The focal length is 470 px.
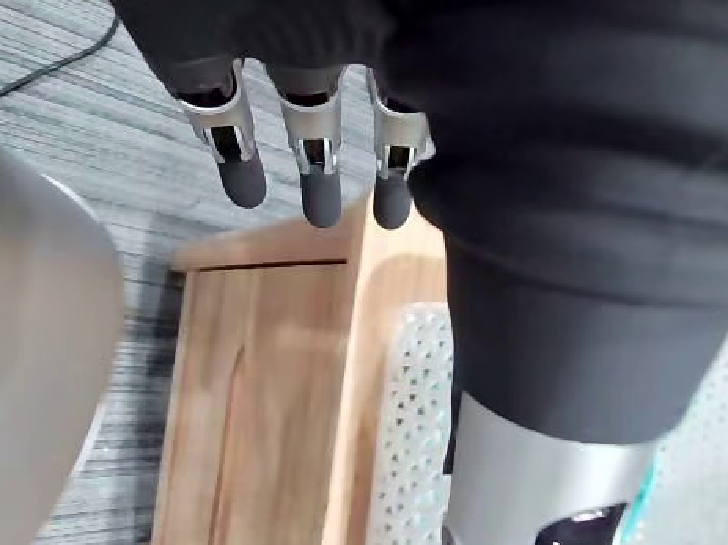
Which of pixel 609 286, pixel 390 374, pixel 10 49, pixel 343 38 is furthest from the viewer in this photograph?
pixel 10 49

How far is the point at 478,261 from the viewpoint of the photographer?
0.068 metres

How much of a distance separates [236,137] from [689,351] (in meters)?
0.134

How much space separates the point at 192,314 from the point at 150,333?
66 millimetres

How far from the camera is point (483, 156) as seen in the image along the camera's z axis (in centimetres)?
6.2

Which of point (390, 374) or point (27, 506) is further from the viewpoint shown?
point (390, 374)

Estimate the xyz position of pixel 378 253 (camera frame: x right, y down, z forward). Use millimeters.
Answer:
(7, -10, 247)

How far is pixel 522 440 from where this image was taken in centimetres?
7.4

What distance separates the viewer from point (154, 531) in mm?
551

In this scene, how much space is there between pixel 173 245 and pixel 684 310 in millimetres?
586

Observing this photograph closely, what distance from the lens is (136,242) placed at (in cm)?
56.2

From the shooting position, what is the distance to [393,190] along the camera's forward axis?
16.6cm

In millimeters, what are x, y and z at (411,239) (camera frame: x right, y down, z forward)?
(25, -17, 252)

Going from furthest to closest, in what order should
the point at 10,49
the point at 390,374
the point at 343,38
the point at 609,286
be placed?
the point at 10,49 → the point at 390,374 → the point at 343,38 → the point at 609,286

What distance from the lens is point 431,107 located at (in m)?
0.066

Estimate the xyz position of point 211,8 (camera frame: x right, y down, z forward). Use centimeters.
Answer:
(-2.5, -4.3, 8.3)

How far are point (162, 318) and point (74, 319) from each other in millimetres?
500

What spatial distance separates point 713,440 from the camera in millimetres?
291

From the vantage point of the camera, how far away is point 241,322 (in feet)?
1.312

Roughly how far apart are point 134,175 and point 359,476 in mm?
458

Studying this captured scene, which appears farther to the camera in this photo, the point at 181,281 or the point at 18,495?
the point at 181,281

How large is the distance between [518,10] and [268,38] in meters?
0.052

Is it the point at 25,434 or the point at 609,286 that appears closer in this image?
the point at 609,286
